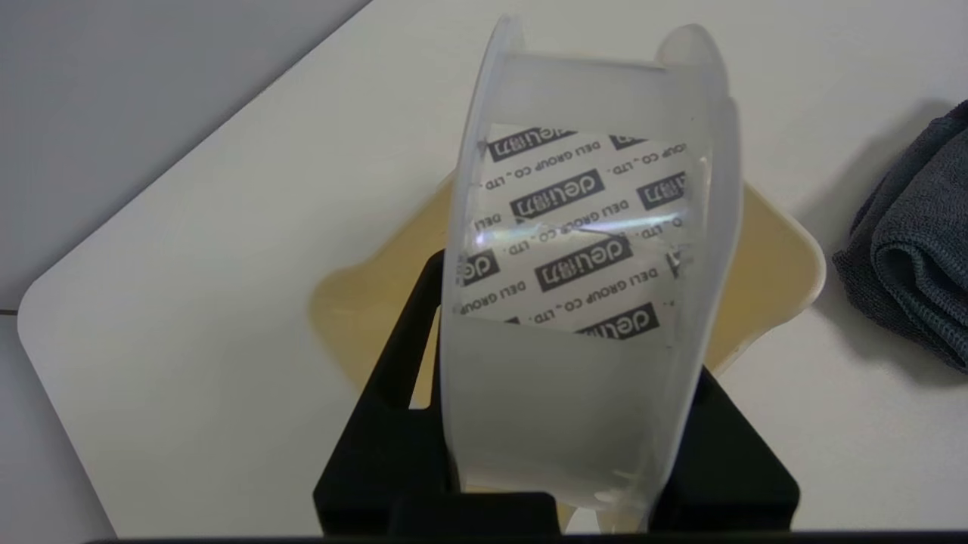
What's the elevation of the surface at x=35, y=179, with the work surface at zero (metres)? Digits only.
0.054

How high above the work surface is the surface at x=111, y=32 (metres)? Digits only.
0.086

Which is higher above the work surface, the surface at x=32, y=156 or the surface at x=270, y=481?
surface at x=32, y=156

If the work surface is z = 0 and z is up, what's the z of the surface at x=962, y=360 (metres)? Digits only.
0.032

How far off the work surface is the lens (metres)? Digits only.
0.259

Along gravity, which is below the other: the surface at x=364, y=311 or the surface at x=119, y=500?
surface at x=119, y=500

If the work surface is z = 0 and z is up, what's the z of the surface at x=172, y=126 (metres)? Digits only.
0.023

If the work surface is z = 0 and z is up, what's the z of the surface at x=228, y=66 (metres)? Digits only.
0.030

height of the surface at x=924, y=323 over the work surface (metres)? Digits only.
0.032

